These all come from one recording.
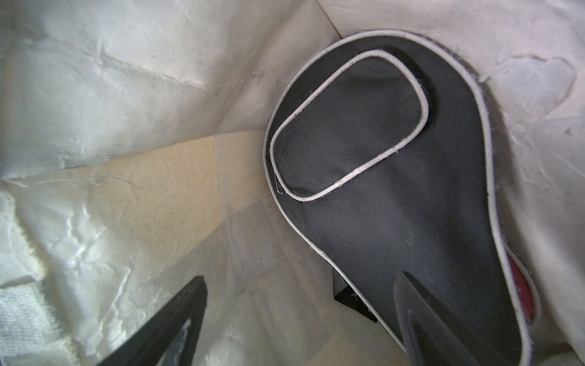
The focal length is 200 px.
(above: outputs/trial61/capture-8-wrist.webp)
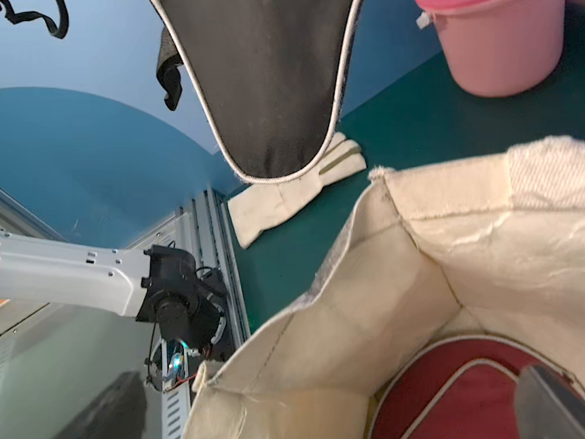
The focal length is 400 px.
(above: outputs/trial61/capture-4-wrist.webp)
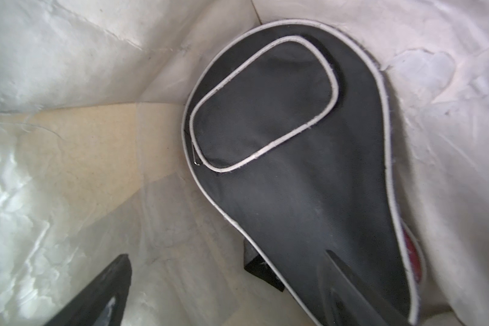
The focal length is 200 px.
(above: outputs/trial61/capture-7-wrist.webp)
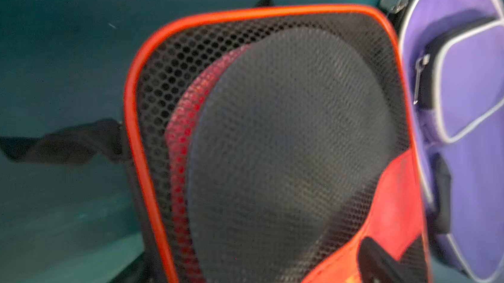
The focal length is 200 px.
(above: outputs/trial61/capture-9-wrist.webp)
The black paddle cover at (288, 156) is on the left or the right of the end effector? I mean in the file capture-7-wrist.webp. Hmm, right.
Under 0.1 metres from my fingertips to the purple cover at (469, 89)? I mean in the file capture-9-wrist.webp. No
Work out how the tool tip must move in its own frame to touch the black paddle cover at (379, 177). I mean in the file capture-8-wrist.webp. It's 0.075 metres right, 0.007 metres up and 0.096 metres forward.
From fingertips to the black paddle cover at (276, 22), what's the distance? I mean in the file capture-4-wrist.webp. 0.211 metres.
